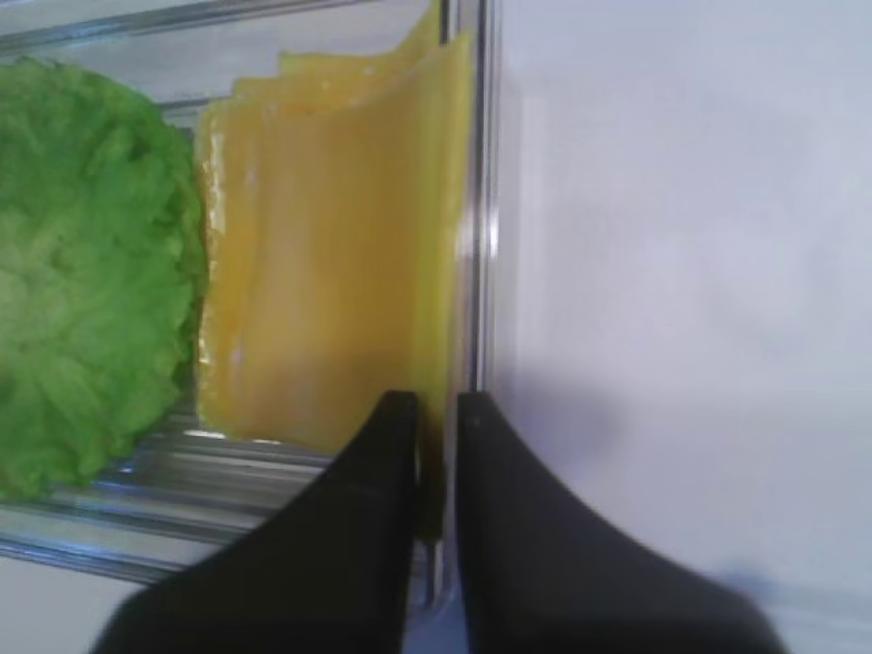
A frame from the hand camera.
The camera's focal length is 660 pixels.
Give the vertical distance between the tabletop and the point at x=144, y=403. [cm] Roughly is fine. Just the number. 4
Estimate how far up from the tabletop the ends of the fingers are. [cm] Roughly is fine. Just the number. 7
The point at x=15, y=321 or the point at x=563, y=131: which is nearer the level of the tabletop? point at x=563, y=131
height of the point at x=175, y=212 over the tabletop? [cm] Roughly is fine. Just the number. 4
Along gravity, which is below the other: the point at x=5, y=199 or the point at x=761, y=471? point at x=761, y=471
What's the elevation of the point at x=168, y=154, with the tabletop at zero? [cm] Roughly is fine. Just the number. 3
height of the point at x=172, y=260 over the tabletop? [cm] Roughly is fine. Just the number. 4
